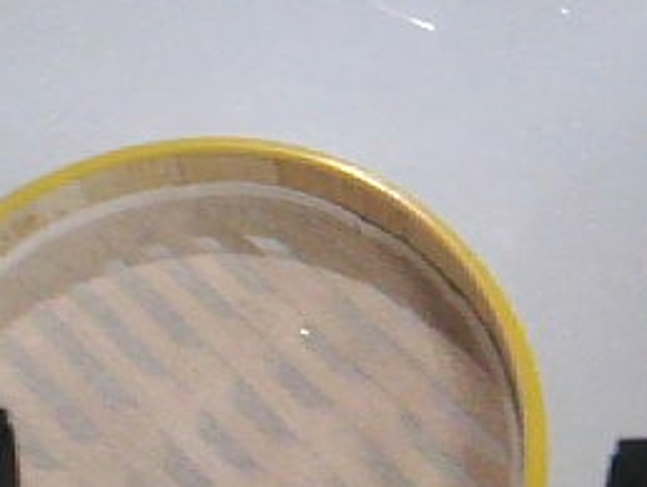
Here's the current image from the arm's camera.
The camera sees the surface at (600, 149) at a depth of 49.6 cm.
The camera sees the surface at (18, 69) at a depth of 53.9 cm.
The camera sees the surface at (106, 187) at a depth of 44.6 cm.
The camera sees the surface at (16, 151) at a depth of 51.5 cm.
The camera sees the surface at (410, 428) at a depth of 42.1 cm.
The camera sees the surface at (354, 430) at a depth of 42.5 cm.
